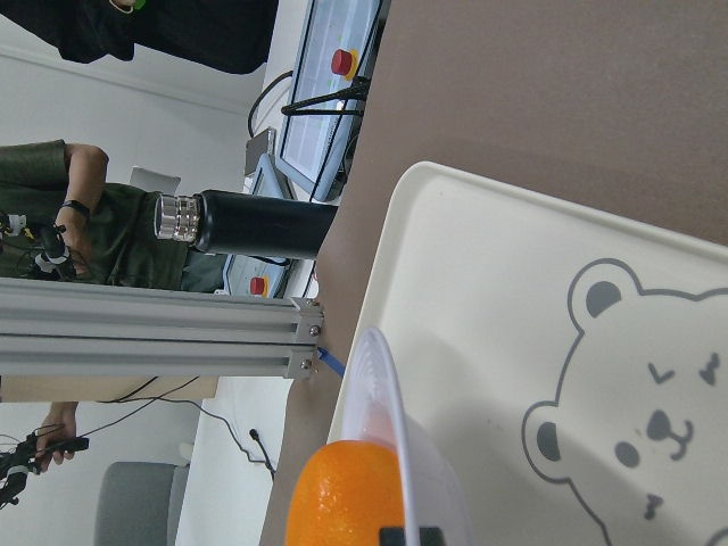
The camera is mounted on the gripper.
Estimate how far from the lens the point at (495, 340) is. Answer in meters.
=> 0.280
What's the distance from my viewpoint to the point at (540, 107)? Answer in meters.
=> 0.270
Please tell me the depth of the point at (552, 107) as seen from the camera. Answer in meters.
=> 0.263
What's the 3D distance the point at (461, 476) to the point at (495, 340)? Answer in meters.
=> 0.079
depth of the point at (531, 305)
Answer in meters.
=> 0.261
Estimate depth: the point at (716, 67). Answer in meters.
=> 0.196
